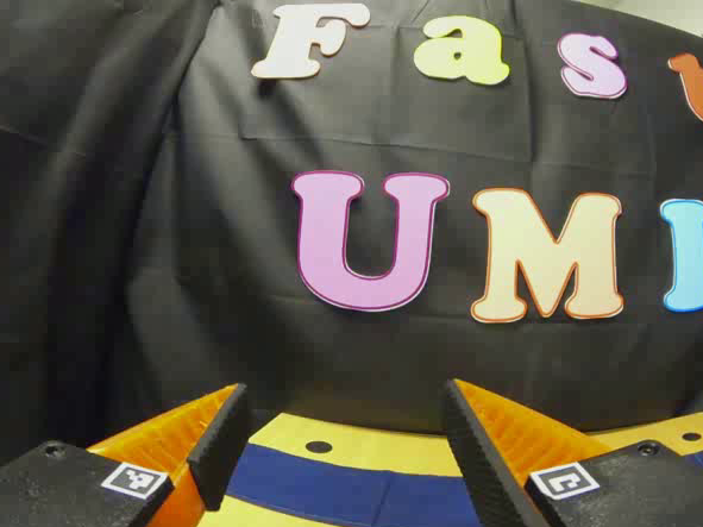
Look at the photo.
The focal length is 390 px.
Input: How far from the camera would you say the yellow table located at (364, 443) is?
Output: 73.1 cm
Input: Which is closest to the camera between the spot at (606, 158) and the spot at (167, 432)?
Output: the spot at (167, 432)
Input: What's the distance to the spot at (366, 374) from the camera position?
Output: 77.7 cm
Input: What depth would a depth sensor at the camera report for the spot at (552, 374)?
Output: 69.3 cm
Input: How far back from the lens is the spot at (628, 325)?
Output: 65.5 cm
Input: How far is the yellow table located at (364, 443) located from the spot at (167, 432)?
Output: 73.3 cm
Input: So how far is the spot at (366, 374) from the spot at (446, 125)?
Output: 62.1 cm
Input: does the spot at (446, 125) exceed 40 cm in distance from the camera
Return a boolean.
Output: true
